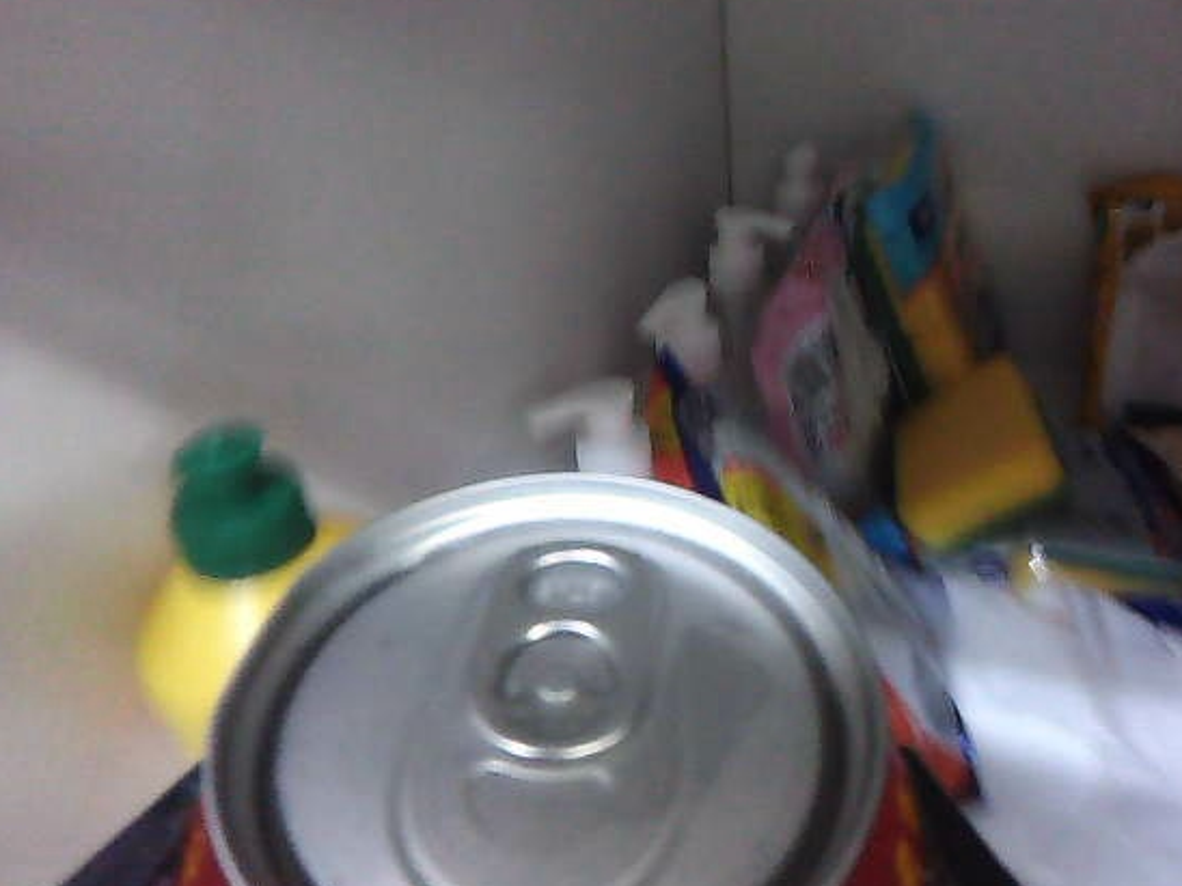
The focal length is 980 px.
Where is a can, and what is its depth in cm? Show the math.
Location: (551, 684)
Edges: (231, 686), (876, 686)
Size in the image = 876 − 231 = 645 px
Actual size ≈ 5.7 cm
Distance = focal length × actual size / size in the image = 980 × 5.7 / 645 = 8.7 cm
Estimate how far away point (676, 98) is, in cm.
53.2
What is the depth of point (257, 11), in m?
0.244
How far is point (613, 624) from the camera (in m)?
0.091
